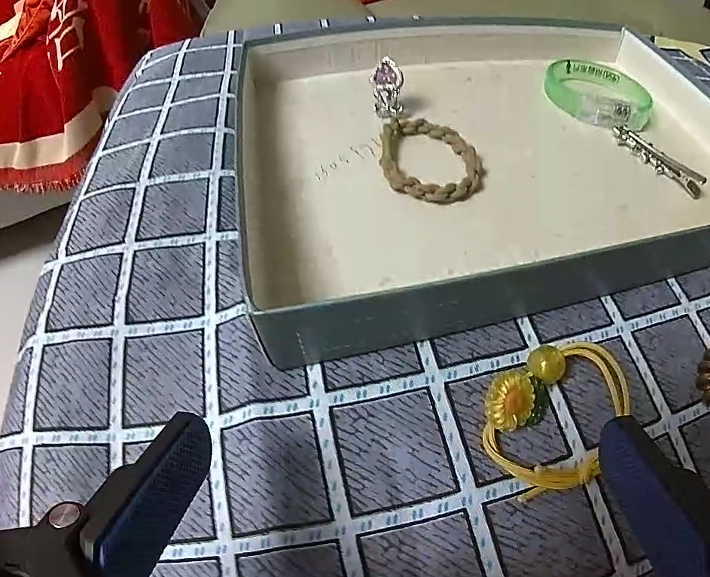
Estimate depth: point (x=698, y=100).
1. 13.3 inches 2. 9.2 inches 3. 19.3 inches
2.
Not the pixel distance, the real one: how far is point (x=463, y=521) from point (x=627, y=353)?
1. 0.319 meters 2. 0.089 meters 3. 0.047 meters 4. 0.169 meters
2.
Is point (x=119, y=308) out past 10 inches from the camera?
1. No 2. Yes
1.
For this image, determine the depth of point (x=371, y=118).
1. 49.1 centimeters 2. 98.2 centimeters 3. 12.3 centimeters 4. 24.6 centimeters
4.
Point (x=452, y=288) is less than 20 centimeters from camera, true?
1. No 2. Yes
2.
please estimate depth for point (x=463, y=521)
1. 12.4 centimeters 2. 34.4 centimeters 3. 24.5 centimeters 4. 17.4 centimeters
1.
